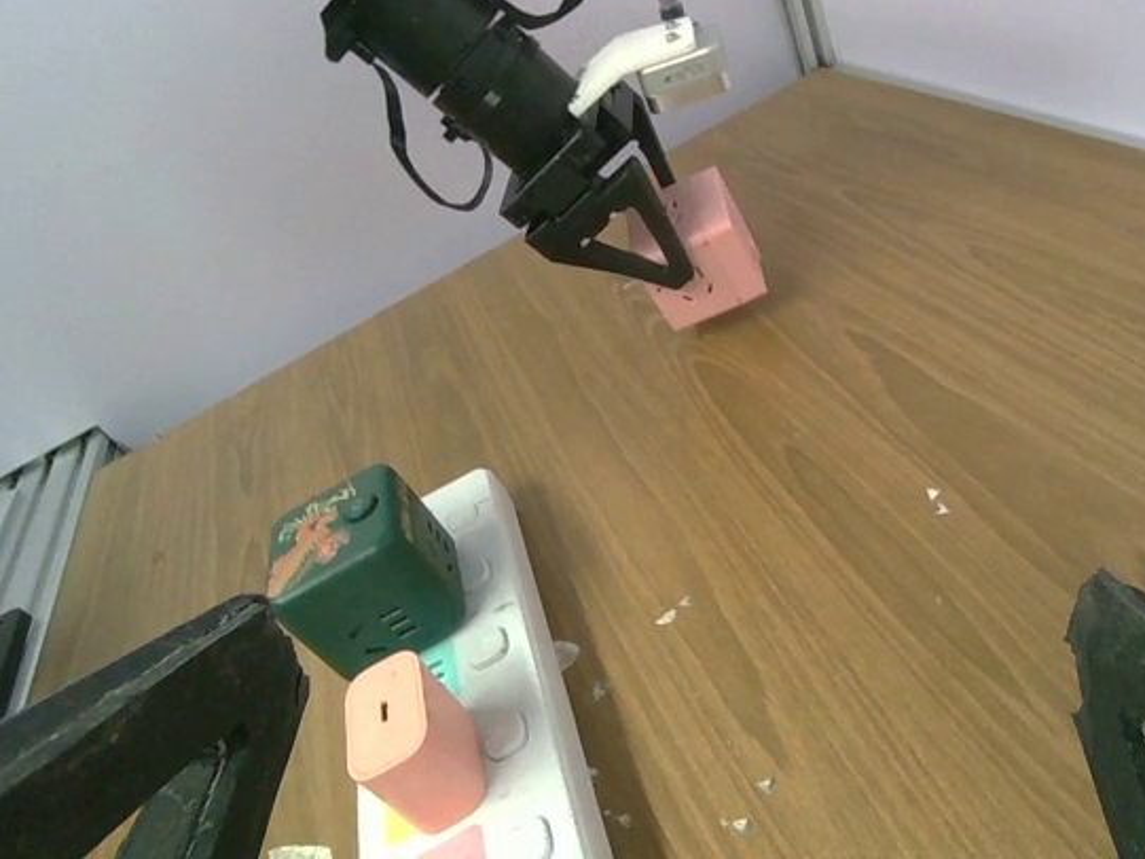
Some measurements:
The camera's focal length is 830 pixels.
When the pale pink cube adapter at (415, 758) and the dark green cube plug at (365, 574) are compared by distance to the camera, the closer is the pale pink cube adapter.
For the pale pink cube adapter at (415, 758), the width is 4 centimetres.
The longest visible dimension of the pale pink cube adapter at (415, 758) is 6 centimetres.
